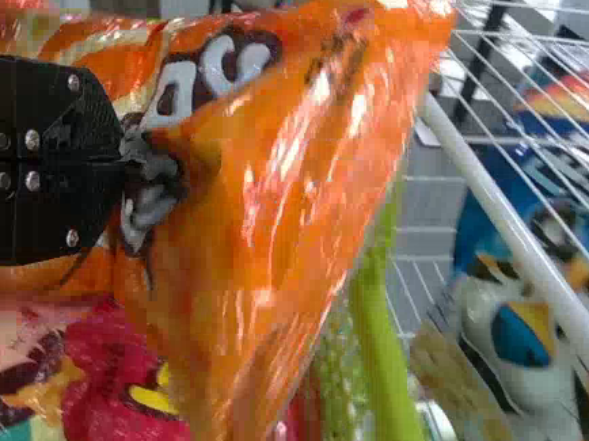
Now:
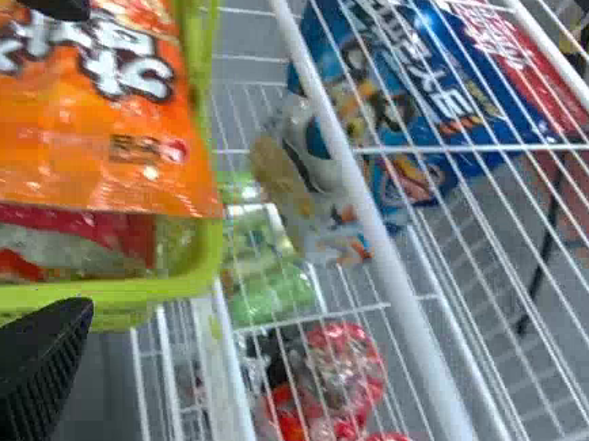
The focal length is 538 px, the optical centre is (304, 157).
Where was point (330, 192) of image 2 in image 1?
[536, 416]
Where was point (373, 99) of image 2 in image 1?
out of view
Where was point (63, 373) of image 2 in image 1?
out of view
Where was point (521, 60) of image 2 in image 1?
out of view
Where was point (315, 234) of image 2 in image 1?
out of view
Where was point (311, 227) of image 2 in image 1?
out of view
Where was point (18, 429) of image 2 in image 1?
on the gripper
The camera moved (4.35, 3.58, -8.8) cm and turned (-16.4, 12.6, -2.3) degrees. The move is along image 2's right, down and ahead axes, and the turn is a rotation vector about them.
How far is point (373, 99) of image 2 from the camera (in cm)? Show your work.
Match in image 1: out of view, so can't triangulate
Depth by eye ≈ 48.8 cm
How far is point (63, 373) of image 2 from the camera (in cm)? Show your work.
Match in image 1: out of view, so can't triangulate
Depth by eye ≈ 14.2 cm
